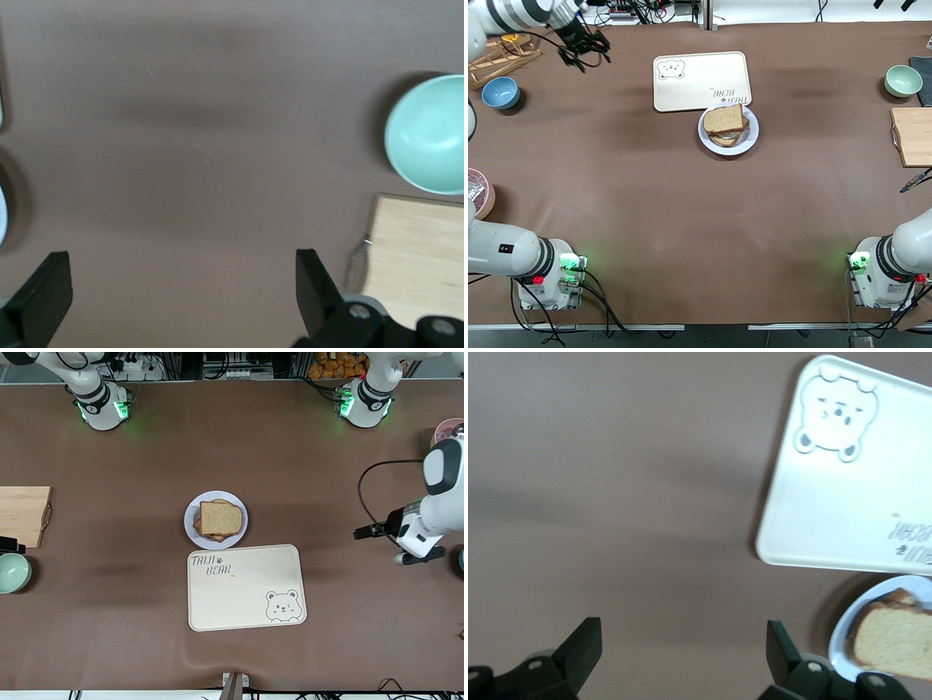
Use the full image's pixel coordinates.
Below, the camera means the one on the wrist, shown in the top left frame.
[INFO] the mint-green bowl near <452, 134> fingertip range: 40.7 centimetres
